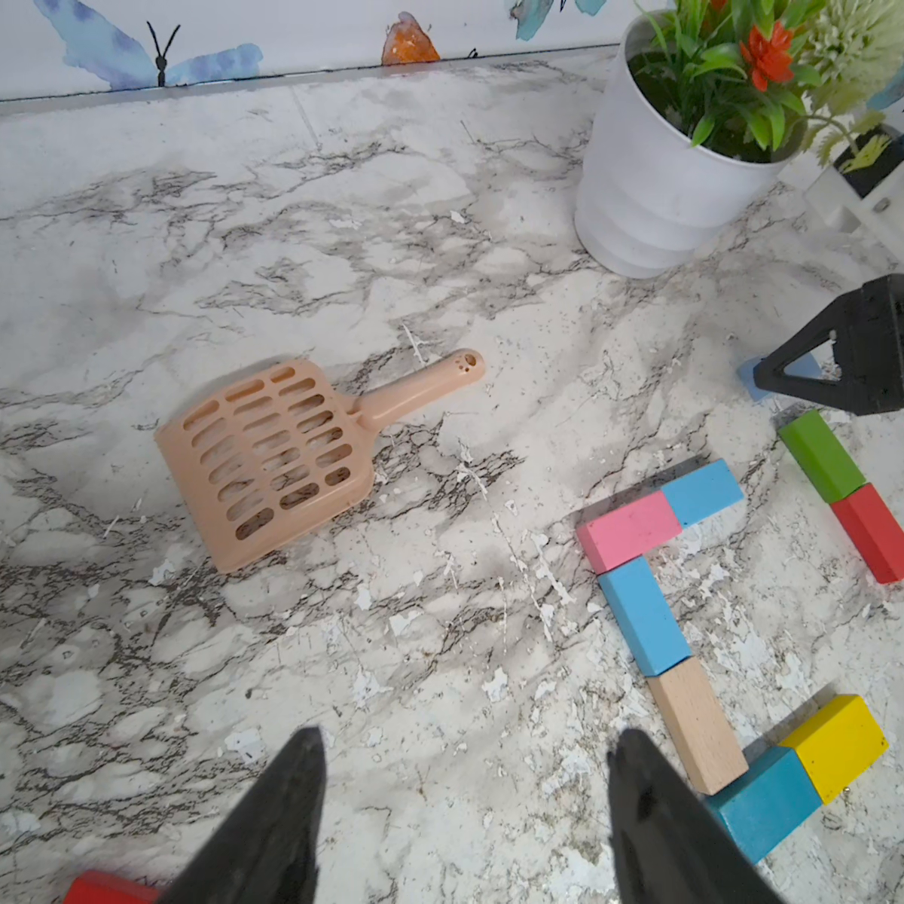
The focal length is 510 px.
On which side, left or right, of the fingers is the white plant pot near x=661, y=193?

right

Along the direction of approach, how far does the red block near x=887, y=551 lie ahead of the tips?

0.222 meters

Up or down in the image to point at the white plant pot?

up

After going 0.1 meters forward, am I still short of the green block near x=816, y=450? Return a boolean.

true

Need the left-right offset of the green block near x=816, y=450 wrt the fingertips.

0.254 meters to the right

Sideways move to line up with the red block near x=887, y=551, please.

0.291 meters to the right

At what distance from the camera does the white plant pot appear?

0.321 meters

